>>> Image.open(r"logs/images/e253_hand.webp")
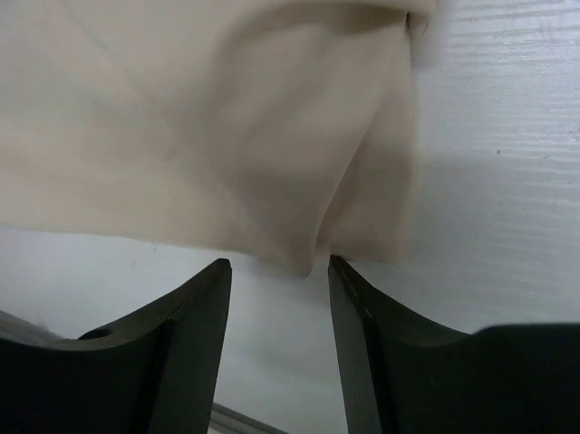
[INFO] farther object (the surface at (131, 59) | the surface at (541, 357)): The surface at (131, 59)
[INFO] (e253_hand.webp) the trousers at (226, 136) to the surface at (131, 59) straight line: 0.067 m
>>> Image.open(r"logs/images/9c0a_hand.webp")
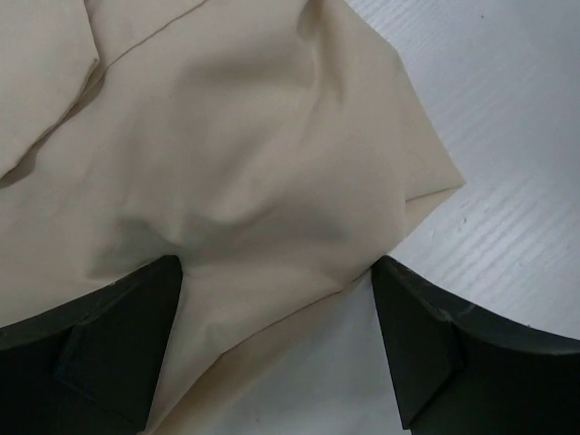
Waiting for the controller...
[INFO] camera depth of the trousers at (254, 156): 0.129 m
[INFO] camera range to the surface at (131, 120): 0.124 m
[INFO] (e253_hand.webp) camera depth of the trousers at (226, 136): 0.160 m
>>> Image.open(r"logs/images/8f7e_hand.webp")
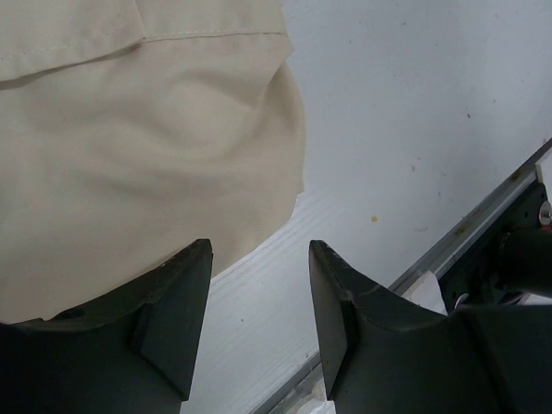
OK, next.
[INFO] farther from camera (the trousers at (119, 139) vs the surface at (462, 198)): The surface at (462, 198)
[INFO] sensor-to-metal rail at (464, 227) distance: 0.337 m
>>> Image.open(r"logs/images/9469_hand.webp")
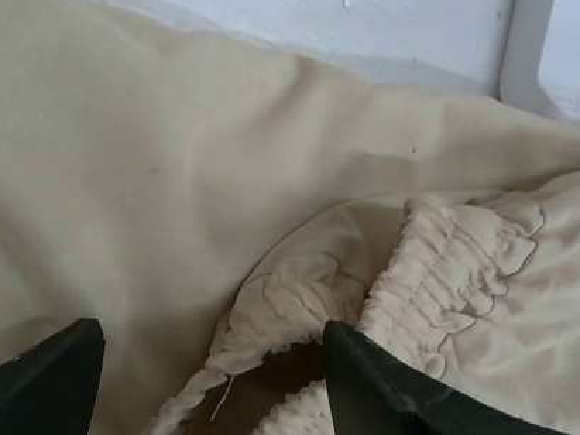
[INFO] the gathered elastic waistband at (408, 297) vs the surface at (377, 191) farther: The surface at (377, 191)
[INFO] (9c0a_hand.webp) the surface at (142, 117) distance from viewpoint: 0.124 m
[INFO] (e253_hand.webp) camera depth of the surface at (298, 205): 0.152 m
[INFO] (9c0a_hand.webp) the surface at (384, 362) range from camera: 0.156 m
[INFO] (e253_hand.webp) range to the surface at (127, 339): 0.068 m
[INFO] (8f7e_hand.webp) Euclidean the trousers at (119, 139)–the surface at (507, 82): 0.375 m
